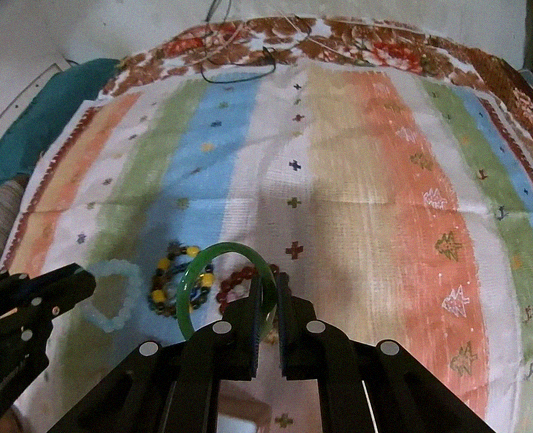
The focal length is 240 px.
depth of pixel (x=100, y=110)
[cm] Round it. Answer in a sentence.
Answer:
From where the picture was taken, pixel (x=100, y=110) is about 55 cm away.
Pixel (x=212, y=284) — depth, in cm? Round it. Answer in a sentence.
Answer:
The estimated depth of pixel (x=212, y=284) from the camera is 23 cm.
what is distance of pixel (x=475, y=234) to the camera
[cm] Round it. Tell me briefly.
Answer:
The depth at pixel (x=475, y=234) is 22 cm.
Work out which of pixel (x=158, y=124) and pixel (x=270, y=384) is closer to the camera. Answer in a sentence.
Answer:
Of pixel (x=158, y=124) and pixel (x=270, y=384), the camera is closer to pixel (x=270, y=384).
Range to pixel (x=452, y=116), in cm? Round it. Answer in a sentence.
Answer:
From the viewpoint of this photo, pixel (x=452, y=116) is 35 cm away.
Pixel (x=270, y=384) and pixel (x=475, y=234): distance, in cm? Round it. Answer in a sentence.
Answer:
The direct distance between pixel (x=270, y=384) and pixel (x=475, y=234) works out to 31 cm.
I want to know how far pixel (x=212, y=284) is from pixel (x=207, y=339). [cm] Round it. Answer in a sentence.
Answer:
The actual distance between pixel (x=212, y=284) and pixel (x=207, y=339) is close to 17 cm.
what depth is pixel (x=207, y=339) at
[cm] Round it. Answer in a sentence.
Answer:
Seen from the camera, pixel (x=207, y=339) lies at a depth of 7 cm.
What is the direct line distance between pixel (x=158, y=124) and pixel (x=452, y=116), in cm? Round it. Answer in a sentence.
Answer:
The real-world distance between pixel (x=158, y=124) and pixel (x=452, y=116) is approximately 61 cm.
